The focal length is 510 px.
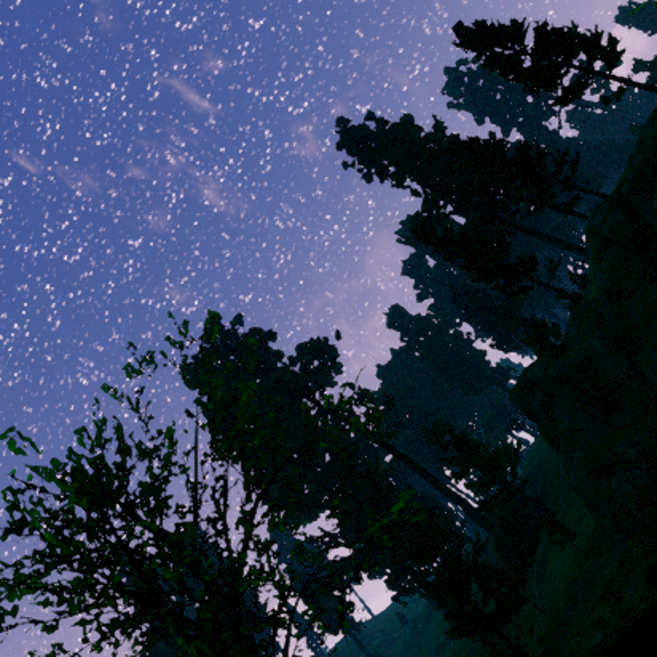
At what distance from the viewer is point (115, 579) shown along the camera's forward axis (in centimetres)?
869

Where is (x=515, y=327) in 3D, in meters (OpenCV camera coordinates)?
(20.39, -0.03, 57.52)

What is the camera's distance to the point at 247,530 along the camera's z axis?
10.1 m

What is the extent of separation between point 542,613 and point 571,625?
13.3 metres

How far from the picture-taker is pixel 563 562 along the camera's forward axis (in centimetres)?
4436

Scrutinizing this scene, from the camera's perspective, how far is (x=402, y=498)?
1526cm

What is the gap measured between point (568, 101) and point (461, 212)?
26669 mm

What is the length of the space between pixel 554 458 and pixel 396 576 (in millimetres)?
26445

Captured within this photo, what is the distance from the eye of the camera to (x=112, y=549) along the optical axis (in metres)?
12.1

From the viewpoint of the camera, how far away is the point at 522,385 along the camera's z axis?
145 ft

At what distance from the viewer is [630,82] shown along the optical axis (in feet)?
116

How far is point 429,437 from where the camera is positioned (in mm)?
63688

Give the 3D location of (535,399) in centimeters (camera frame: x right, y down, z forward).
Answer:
(1644, 573, 4209)

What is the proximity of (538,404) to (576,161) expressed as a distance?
20109 millimetres

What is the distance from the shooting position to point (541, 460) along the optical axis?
70.9 meters

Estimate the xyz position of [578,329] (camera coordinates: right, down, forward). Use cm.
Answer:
(1888, 10, 4025)

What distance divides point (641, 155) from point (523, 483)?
4807 cm
